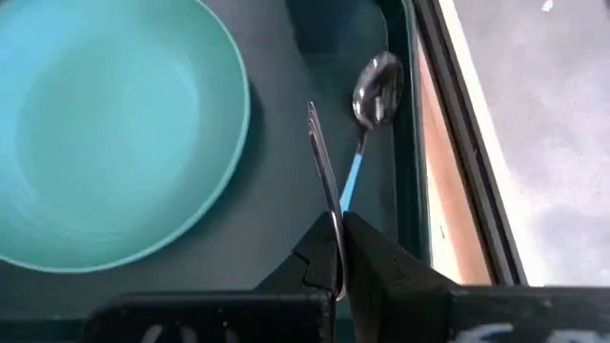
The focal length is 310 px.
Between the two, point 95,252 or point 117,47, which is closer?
point 95,252

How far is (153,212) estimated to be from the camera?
0.846 ft

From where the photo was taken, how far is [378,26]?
1.046ft

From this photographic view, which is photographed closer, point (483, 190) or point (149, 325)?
point (149, 325)

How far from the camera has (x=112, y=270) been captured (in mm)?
256

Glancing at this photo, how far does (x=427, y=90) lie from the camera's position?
0.305 meters

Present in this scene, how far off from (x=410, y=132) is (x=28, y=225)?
1.073 feet

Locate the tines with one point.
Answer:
(316, 129)

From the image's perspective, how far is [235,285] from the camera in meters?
0.258

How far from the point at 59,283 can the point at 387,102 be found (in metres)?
0.320

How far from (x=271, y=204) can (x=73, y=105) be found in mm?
202

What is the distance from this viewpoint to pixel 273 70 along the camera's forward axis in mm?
308

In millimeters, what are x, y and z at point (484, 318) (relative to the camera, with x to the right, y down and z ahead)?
(20, 17, 35)

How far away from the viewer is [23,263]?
215mm

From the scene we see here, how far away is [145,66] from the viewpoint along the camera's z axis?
0.289 metres

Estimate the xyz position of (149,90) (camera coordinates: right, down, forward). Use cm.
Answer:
(-14.5, -7.5, 28.4)

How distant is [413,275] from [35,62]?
1.204 feet
